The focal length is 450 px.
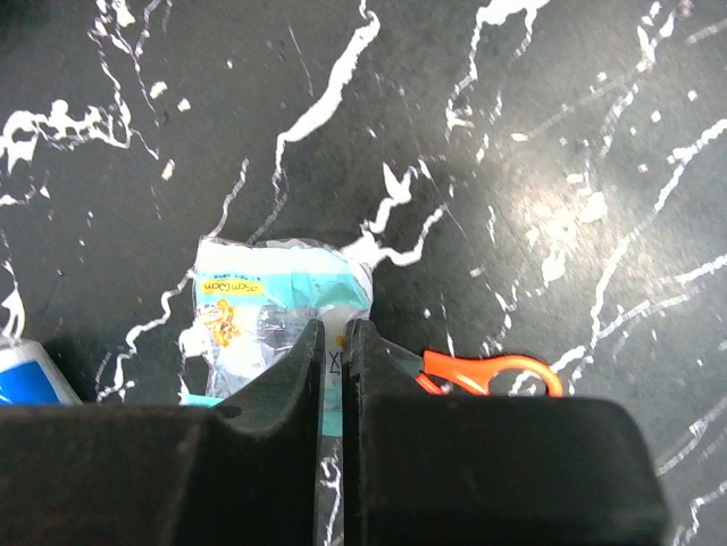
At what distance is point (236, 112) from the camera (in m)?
0.155

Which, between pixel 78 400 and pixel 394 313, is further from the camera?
pixel 78 400

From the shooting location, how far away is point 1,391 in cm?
16.2

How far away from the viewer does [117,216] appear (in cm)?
17.1

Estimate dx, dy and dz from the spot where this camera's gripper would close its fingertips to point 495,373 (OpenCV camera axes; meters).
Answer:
(0.053, 0.016, 0.002)

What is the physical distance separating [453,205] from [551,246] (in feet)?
0.110

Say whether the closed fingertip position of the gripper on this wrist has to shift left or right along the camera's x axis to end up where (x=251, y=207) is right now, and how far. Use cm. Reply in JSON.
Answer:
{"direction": "left", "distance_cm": 3.2}

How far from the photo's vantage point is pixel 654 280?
13.8 centimetres

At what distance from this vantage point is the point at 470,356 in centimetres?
15.3

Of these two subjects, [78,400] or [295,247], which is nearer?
[295,247]

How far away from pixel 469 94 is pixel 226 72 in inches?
3.27

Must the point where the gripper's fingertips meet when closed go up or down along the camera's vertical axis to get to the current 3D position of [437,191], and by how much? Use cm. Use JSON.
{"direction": "up", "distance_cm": 4.5}

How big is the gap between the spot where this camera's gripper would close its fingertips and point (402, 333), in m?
0.023

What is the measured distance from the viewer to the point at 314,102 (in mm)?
149

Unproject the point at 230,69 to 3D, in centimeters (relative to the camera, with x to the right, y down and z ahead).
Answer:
(-4.6, -7.1, 15.3)

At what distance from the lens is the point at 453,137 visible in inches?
5.61

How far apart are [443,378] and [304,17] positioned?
0.424 feet

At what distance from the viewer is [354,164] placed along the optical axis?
15.0 centimetres

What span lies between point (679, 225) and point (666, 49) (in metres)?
0.051

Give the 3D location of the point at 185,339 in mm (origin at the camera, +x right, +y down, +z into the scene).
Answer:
(-70, 24, 174)

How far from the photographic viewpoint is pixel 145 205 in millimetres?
168

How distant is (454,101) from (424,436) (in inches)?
5.00

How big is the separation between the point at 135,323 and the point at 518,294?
0.146 m

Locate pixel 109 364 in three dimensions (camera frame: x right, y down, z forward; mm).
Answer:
(-106, 36, 184)
